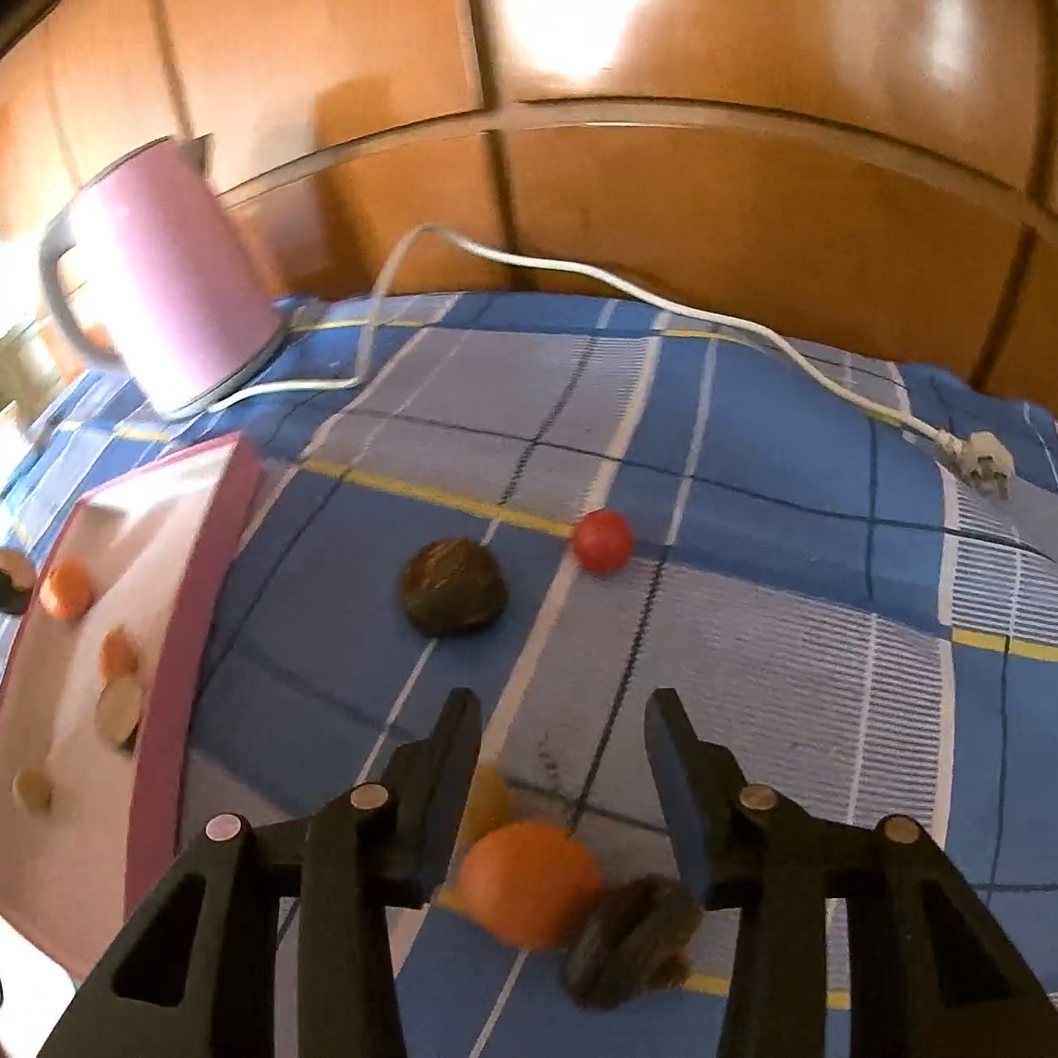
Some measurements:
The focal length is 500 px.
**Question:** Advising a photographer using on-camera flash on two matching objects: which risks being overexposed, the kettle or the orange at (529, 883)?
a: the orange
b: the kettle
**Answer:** a

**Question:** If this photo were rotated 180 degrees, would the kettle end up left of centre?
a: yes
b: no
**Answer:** b

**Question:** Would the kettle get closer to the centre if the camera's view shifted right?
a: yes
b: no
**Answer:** b

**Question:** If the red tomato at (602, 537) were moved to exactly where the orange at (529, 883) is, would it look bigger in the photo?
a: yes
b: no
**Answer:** a

